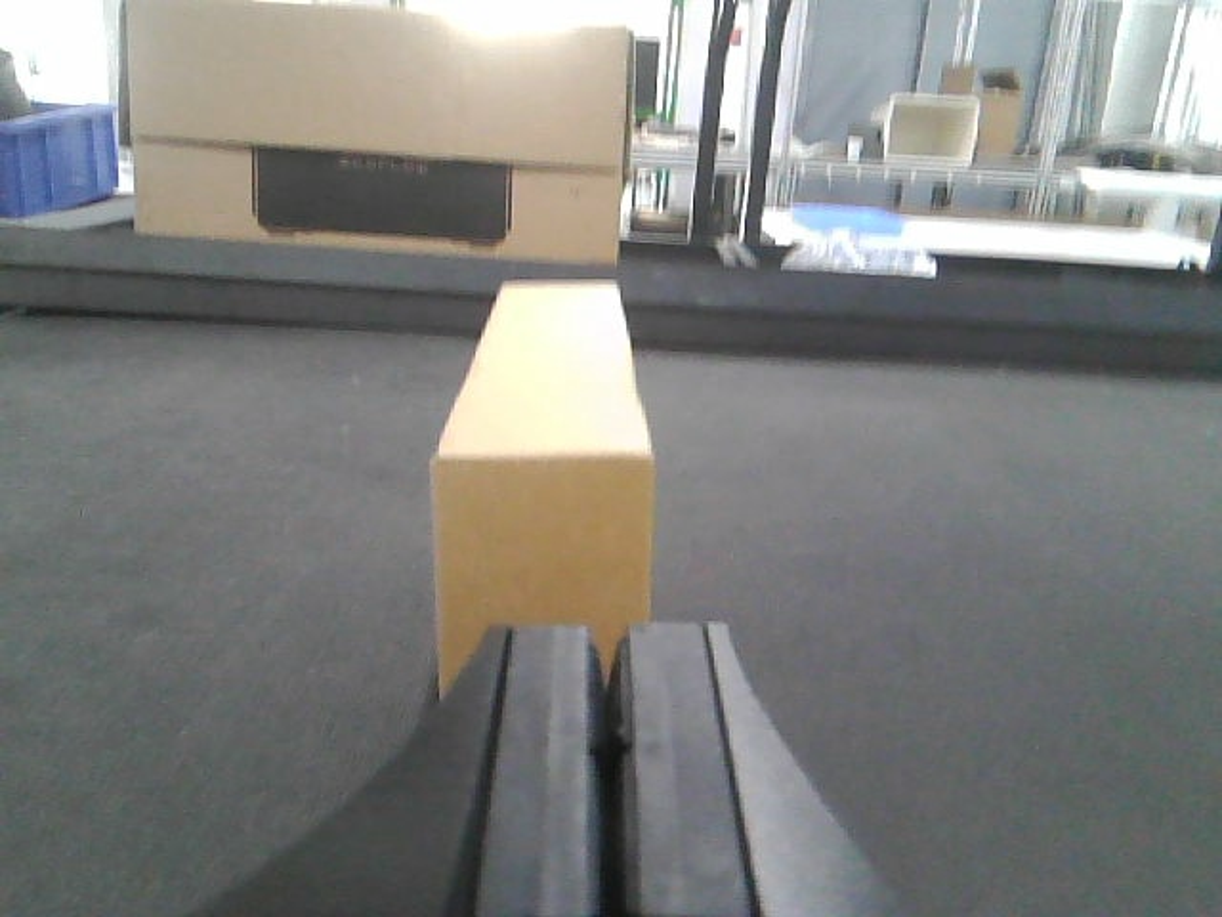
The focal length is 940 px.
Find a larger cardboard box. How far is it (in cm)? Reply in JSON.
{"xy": [380, 151], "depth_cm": 91.1}
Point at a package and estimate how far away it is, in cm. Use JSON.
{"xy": [543, 480], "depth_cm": 22.8}
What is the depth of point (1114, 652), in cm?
44.1
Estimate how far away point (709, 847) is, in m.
0.083
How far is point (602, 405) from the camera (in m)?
0.263
